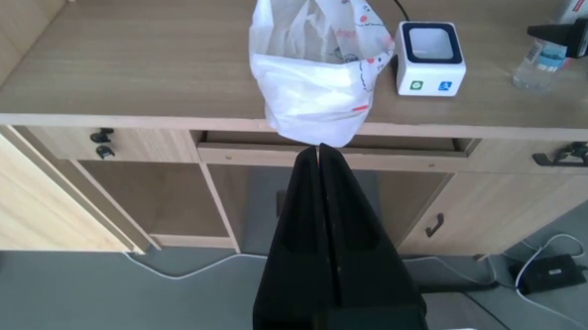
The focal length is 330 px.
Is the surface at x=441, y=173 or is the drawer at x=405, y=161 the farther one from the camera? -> The surface at x=441, y=173.
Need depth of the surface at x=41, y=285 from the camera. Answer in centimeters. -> Approx. 106.0 cm.
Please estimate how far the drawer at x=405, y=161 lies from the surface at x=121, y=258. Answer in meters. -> Approx. 1.003 m.
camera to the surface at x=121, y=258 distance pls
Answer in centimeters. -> Approx. 112.1 cm.
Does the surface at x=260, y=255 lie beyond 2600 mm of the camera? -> No.
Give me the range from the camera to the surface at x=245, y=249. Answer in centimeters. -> Approx. 114.4 cm.
